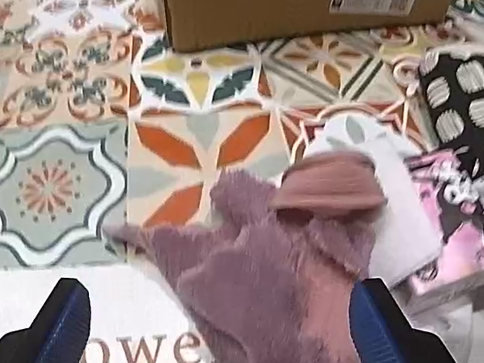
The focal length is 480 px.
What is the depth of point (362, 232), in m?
0.201
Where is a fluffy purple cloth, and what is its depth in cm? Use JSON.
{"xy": [265, 282], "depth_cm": 16.9}
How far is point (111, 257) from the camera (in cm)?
22.5
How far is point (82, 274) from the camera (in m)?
0.219
